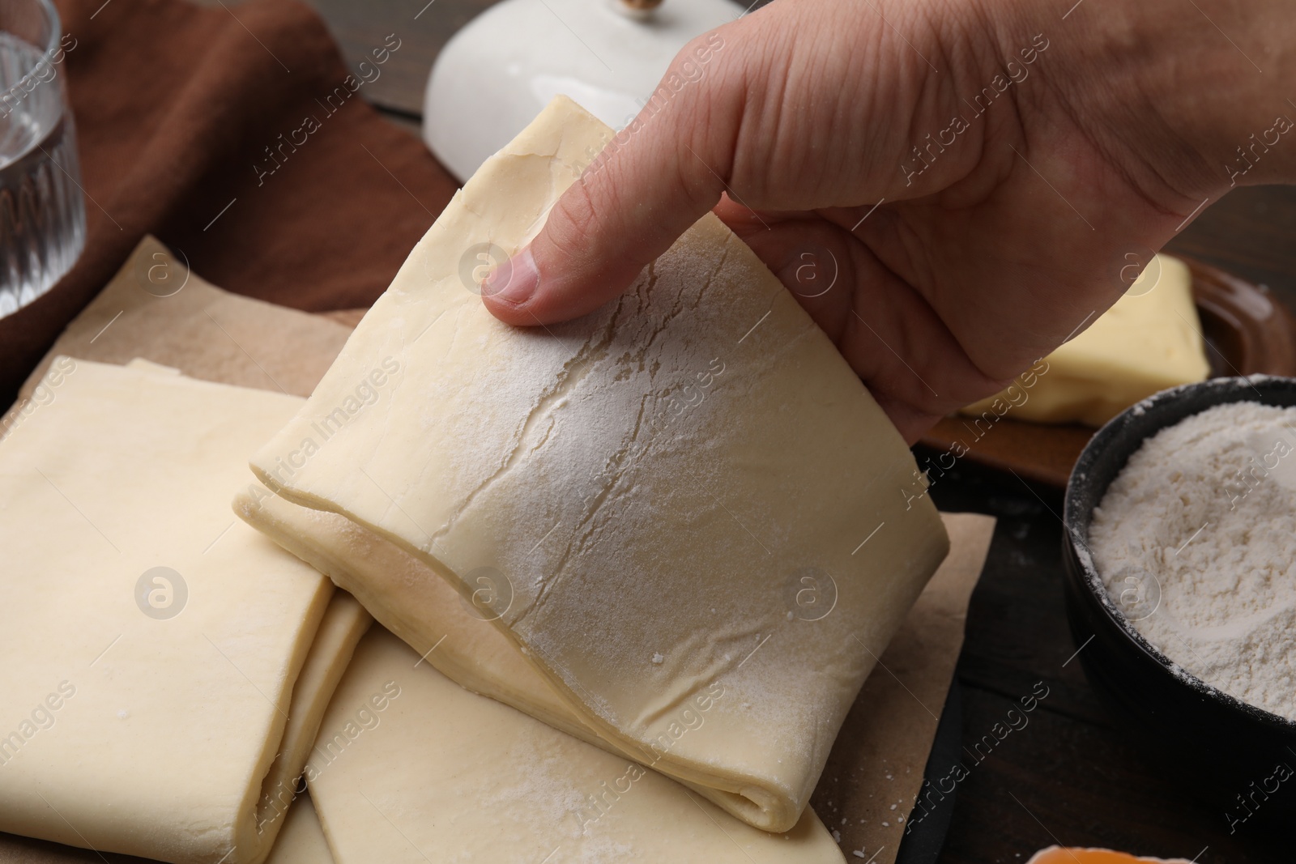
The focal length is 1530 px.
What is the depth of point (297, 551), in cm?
34.4
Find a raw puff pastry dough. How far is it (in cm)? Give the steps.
Pixel: (630, 486)
Opposite edges: (397, 278), (859, 683)
Span in pixels = sqrt((859 - 397)^2 + (683 - 278)^2) = 614 px
Physical span: about 13.2 cm
Depth = focal length * physical span / span in pixels = 1530 * 13.2 / 614 = 32.9 cm
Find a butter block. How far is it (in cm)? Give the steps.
Pixel: (1116, 356)
Opposite edges: (965, 414), (1194, 304)
Span in pixels = sqrt((1194 - 965)^2 + (414 - 304)^2) = 254 px
Physical span: about 7.3 cm
Depth = focal length * physical span / span in pixels = 1530 * 7.3 / 254 = 44.0 cm
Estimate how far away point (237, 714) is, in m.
0.32
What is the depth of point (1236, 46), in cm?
31.9
